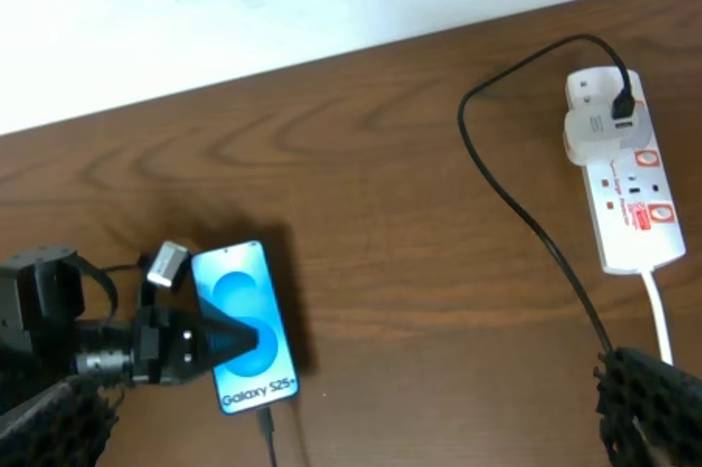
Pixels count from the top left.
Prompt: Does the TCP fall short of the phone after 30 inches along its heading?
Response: no

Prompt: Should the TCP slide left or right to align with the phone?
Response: left

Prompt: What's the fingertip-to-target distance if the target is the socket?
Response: 17.5 inches

